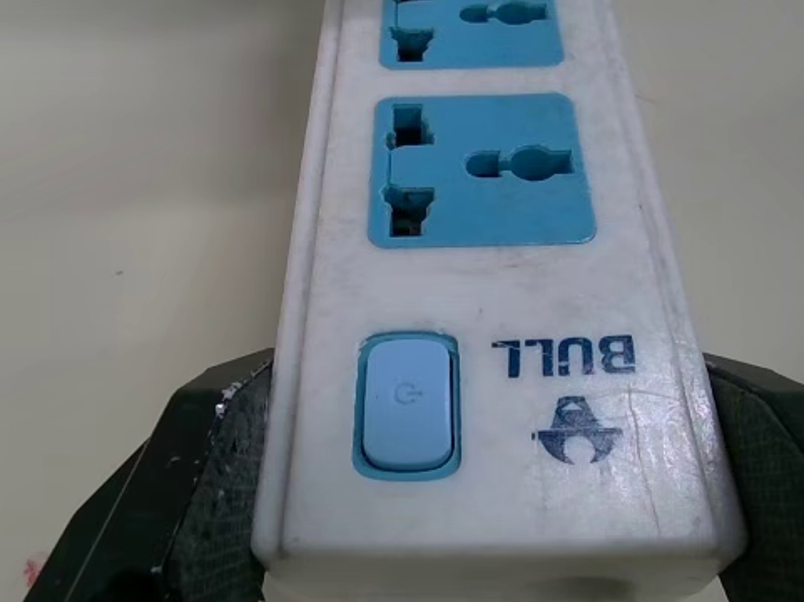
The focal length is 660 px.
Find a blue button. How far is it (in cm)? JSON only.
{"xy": [408, 405], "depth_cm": 7.6}
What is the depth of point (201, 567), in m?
0.063
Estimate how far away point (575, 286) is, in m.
0.087
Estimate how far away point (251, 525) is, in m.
0.074
